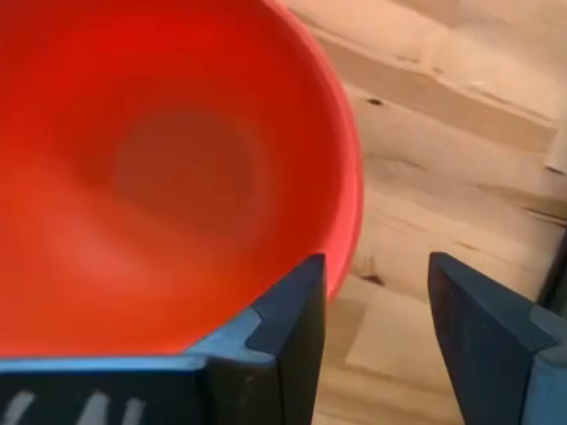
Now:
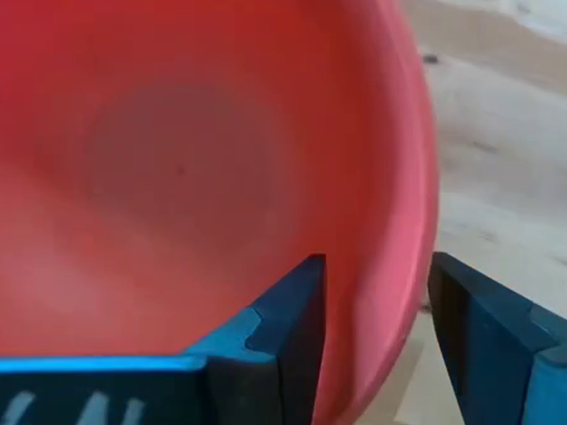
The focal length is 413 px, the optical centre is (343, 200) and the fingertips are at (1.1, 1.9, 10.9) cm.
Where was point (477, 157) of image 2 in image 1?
[408, 171]
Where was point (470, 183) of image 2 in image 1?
[402, 189]
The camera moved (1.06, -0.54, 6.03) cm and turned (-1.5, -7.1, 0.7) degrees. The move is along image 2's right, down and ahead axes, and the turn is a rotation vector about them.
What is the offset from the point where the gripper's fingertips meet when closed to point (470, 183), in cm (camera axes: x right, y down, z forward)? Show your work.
In image 1: (402, 189)
Lens distortion: small
Corrected for the turn = (402, 189) rotated by (1.5, 7.1, -0.7) degrees = (455, 177)
Parallax in x = 455 - 470 = -15 px
Pixels from centre = 455 - 343 = 112 px
Depth = (focal length × move right - pixels from centre × move ahead) / parallax = (413 × 1.06 - 112 × 6.03) / (-15) = (437.78 - 675.36) / (-15) = -237.58 / (-15) = 15.8 cm
Right of the camera = (x - centre x) × depth / focal length = (470 - 343) × 15.8 / 413 = 4.9 cm
Down from the camera = (y - centre y) × depth / focal length = (183 - 200) × 15.8 / 413 = -0.7 cm
From the fingertips = (right, down, depth) - fingertips = (4.9, -0.7, 15.8) - (1.1, 1.9, 10.9) = (3.8, -2.6, 4.9) cm
Would closing now pinch that exact spot? no
